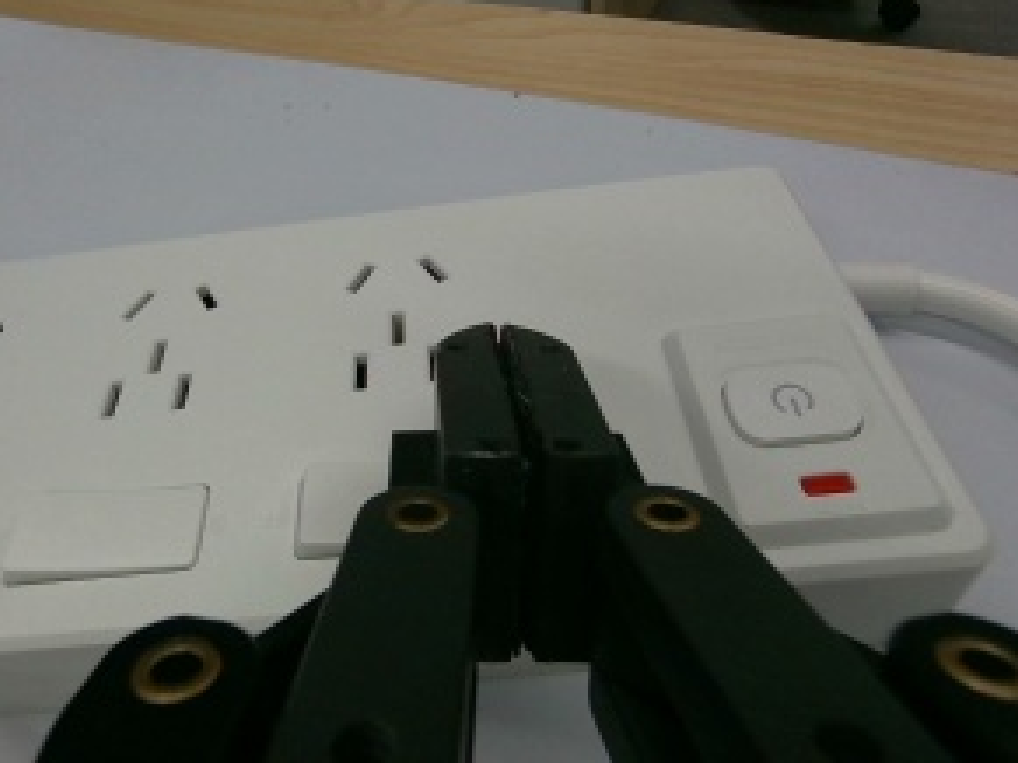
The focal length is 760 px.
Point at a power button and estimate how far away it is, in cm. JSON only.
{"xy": [792, 404], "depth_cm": 10.9}
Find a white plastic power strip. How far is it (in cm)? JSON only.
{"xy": [43, 453], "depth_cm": 12.6}
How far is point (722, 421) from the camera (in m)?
0.110
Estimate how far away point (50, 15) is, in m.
0.380
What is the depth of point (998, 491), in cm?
12.4
